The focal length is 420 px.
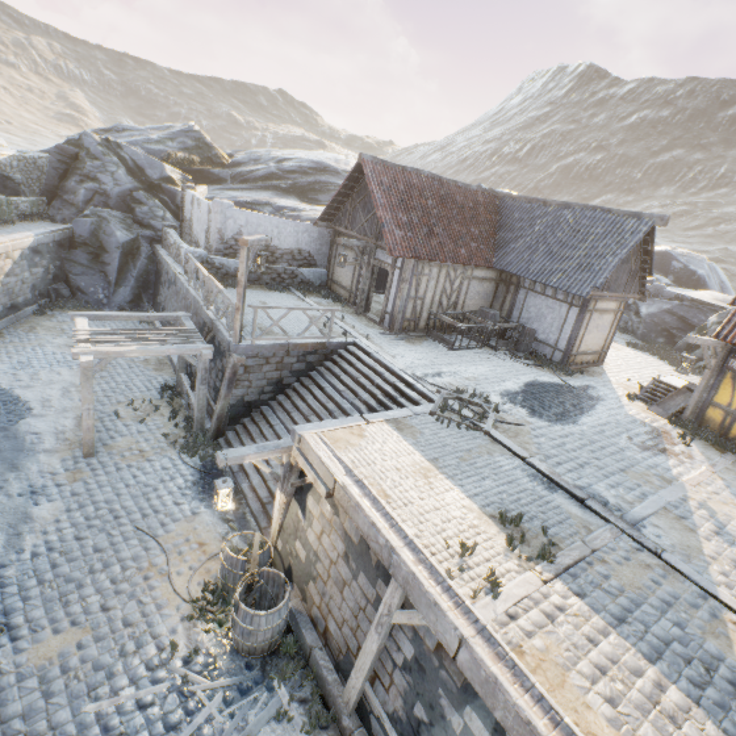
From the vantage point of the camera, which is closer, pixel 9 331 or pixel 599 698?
pixel 599 698

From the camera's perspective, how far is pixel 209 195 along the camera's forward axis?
27095 mm

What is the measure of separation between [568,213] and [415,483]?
14012mm

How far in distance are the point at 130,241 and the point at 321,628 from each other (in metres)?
21.1

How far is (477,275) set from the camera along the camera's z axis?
1708 centimetres

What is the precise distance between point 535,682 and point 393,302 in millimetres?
12470

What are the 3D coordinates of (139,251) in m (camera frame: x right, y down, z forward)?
(-11.65, -6.03, 21.96)

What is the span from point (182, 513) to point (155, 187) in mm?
20244

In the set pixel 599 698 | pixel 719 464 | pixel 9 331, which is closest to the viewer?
pixel 599 698

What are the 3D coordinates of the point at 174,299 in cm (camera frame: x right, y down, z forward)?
(-848, -309, 1884)

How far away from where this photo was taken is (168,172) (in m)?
24.2

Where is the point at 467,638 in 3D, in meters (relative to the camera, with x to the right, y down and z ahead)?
(1.21, 3.24, 5.18)

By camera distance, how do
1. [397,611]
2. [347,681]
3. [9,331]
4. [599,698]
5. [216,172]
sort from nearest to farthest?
1. [599,698]
2. [397,611]
3. [347,681]
4. [9,331]
5. [216,172]

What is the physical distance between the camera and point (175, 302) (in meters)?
18.6

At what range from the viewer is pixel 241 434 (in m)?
13.0

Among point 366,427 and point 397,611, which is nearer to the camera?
point 397,611

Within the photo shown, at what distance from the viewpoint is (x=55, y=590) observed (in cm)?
842

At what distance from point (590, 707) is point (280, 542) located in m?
6.40

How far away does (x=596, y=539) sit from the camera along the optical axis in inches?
287

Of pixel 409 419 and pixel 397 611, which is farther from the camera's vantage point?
pixel 409 419

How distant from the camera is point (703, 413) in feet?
40.9

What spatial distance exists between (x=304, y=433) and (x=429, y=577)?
152 inches

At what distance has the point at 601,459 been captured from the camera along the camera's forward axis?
9.97m
